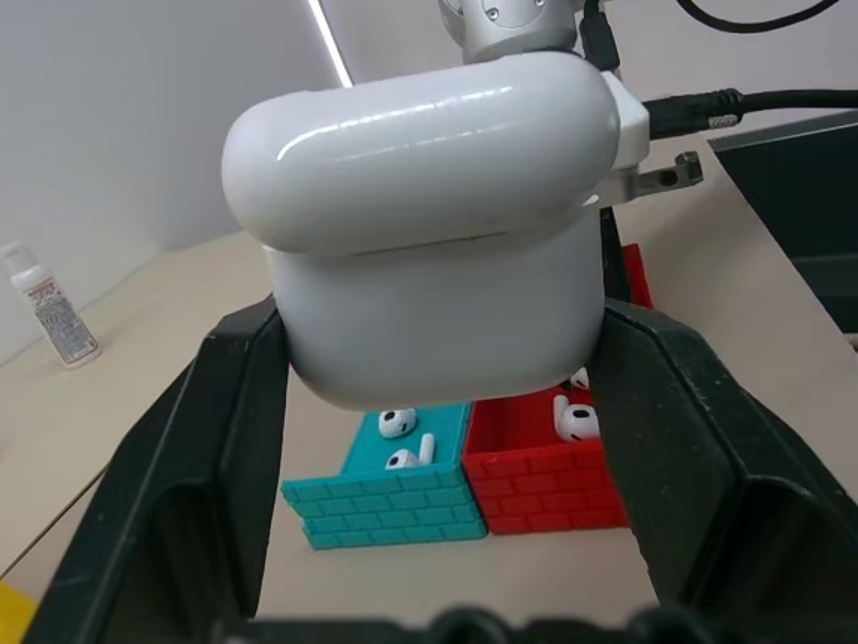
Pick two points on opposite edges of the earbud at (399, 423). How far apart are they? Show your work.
Actual span ~ 1.7 cm
Edge pixels: (379, 423), (417, 423)
Span in the image = 417 - 379 = 38 px
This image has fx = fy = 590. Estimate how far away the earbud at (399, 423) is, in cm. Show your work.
Distance from the camera = focal length * actual span / span in the image = 590 * 1.7 / 38 = 26.4 cm
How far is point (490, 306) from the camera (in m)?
0.09
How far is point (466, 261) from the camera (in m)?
0.08
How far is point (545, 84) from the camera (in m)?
0.07
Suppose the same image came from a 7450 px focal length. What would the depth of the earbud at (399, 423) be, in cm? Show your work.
Distance from the camera = focal length * actual span / span in the image = 7450 * 1.7 / 38 = 333.3 cm
